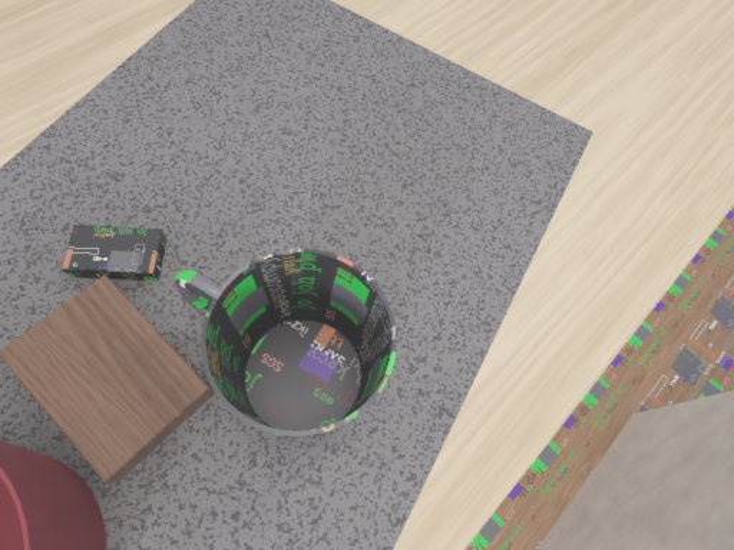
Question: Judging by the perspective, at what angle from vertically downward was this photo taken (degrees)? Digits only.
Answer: 24

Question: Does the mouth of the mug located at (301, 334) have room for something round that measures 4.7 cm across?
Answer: Yes

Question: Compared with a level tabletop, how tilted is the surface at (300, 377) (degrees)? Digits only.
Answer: 0

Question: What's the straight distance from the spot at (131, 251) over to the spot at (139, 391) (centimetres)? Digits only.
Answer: 9.3

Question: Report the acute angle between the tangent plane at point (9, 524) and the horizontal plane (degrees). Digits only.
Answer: 0

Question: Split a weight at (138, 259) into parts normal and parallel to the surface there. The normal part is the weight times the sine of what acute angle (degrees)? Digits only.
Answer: 90

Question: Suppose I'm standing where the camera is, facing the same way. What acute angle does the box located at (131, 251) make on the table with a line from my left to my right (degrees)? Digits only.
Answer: 0

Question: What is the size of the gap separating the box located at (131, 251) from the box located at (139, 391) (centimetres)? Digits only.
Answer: 0.4

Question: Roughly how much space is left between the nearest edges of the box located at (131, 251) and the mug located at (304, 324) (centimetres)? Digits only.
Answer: 4.2

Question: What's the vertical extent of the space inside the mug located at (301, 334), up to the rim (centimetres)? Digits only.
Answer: 8.7

